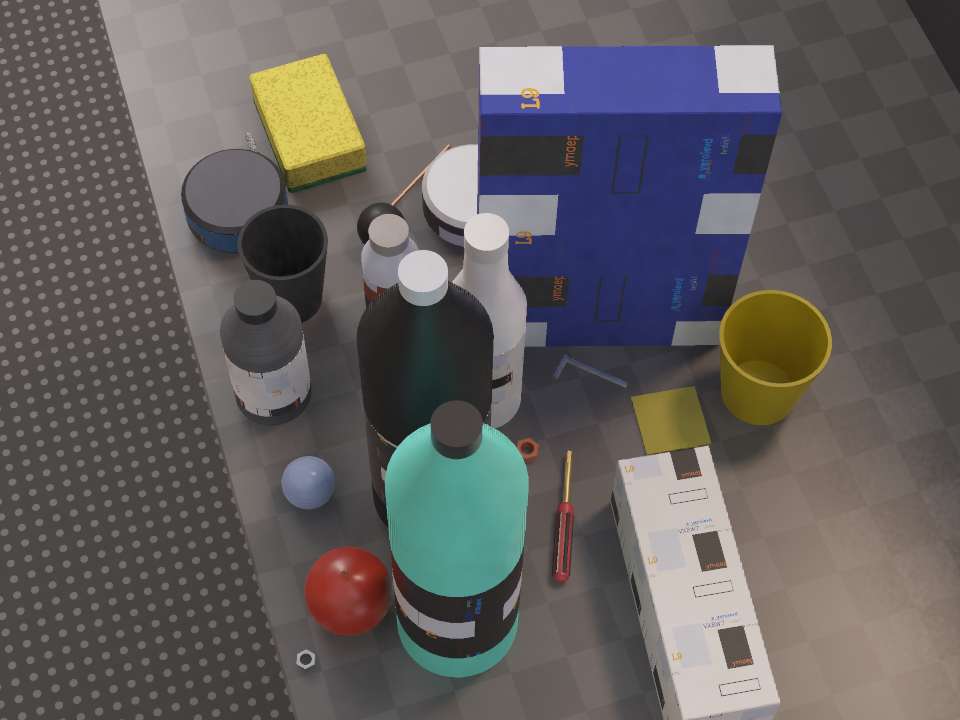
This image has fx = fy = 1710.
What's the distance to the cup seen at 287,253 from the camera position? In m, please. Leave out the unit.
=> 1.37
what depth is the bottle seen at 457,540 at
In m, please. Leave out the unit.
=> 1.02
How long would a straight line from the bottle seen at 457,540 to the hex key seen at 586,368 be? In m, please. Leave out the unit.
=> 0.36
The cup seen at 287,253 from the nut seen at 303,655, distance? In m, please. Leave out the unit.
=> 0.33
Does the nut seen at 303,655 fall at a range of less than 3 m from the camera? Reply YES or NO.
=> YES
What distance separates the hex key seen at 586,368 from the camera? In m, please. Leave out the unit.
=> 1.35
